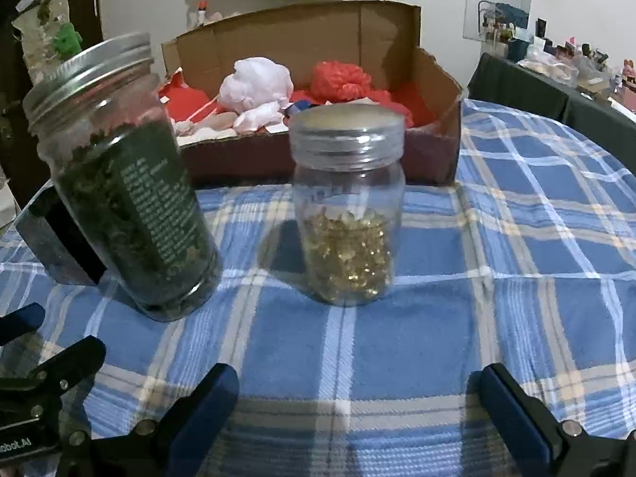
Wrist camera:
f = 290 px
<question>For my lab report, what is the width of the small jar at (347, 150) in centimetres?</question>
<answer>roughly 4.1 cm</answer>
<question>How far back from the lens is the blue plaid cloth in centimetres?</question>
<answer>roughly 9.2 cm</answer>
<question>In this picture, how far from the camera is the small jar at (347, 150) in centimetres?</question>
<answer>roughly 8.3 cm</answer>
